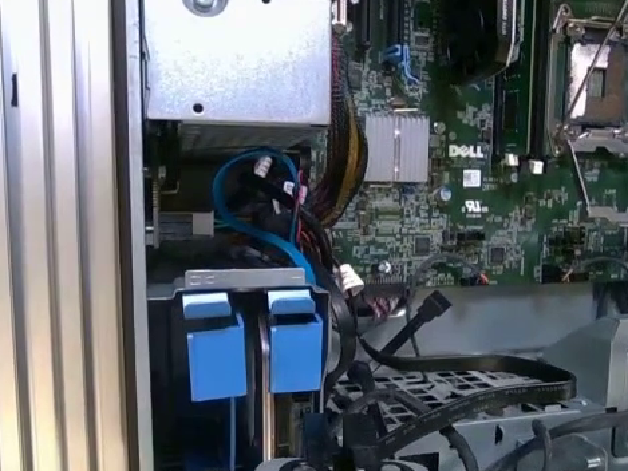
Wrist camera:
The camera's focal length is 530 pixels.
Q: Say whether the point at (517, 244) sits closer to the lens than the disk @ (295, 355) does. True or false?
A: False.
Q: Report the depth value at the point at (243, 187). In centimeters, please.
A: The point at (243, 187) sits about 27.1 centimeters away.
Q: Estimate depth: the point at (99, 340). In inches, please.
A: Its depth is about 12.7 inches.
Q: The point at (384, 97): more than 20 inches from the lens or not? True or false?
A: False.
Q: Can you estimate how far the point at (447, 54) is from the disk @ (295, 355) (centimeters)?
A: It comes to 22.5 centimeters.
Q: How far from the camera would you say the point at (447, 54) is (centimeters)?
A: Approximately 33.3 centimeters.
